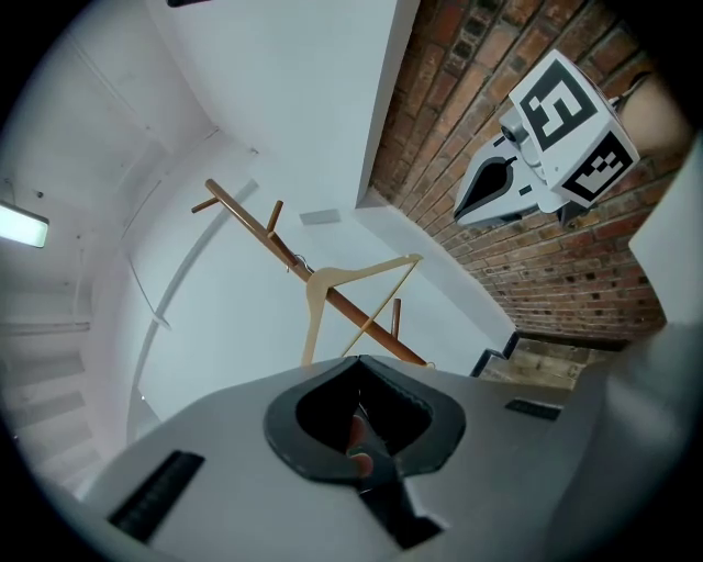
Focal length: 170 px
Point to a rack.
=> x=247, y=225
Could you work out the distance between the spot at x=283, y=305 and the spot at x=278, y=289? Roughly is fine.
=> Approximately 100 millimetres.
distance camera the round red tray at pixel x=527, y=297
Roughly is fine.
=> No round red tray in view.
